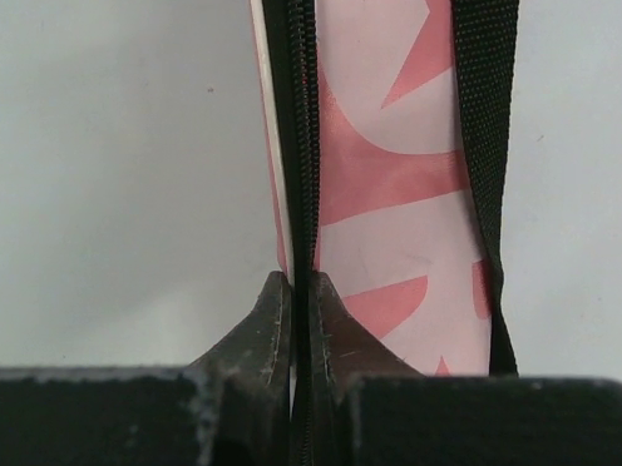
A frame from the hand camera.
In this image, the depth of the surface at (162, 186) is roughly 22.6 cm.
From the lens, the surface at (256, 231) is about 25.2 cm away.
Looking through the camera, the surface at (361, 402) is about 3.3 cm away.
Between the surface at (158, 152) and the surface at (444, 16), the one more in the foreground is the surface at (158, 152).
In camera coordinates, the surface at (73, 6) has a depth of 20.3 cm.
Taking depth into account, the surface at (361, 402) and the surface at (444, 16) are 28.1 cm apart.
